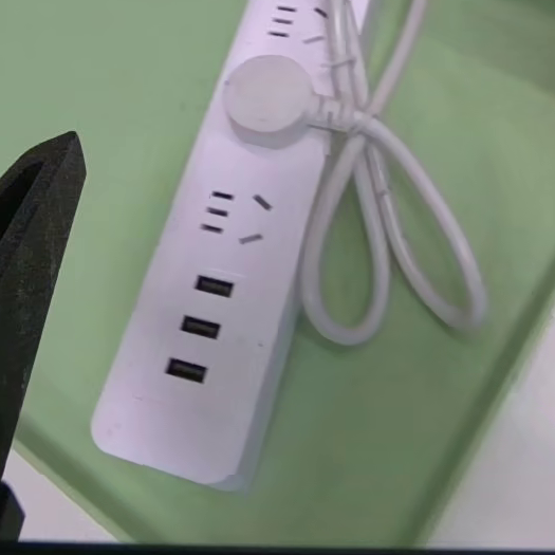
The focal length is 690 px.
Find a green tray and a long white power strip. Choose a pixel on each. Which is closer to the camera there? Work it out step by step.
Green tray: pixel (12, 16), depth ≈ 32.9 cm
Long white power strip: pixel (190, 388), depth ≈ 21.0 cm
Depths: 21.0 < 32.9
Closer: long white power strip
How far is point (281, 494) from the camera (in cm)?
22.2
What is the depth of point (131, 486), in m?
0.23
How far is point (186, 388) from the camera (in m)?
0.21
